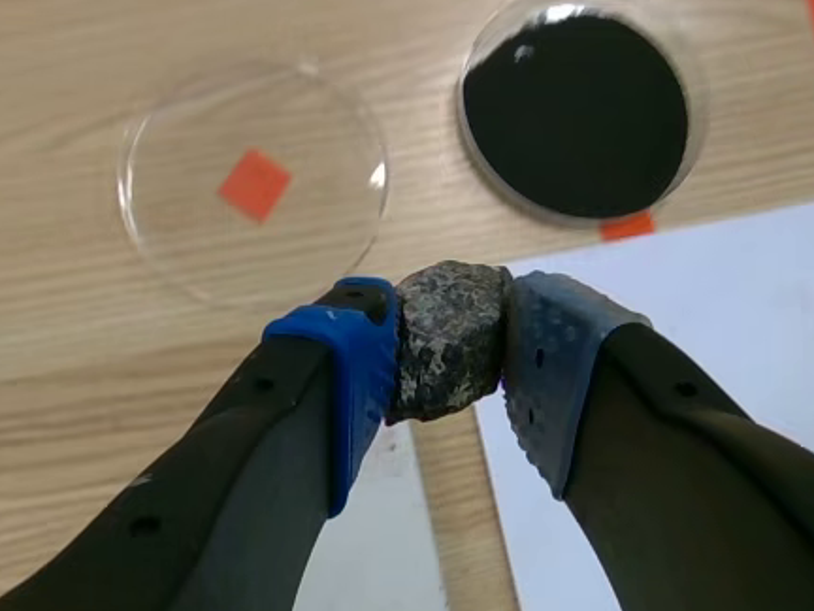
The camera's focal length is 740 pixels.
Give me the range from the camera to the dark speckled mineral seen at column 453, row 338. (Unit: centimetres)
Approx. 13.6 centimetres
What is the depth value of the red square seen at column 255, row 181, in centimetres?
Approx. 25.2 centimetres
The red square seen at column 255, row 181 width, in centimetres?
Approx. 1.9 centimetres
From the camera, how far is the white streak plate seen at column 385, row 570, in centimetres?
Approx. 22.3 centimetres
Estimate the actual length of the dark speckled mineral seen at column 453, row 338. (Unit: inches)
Approx. 1.2 inches
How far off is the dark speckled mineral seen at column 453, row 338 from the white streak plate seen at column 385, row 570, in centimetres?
Approx. 11.4 centimetres
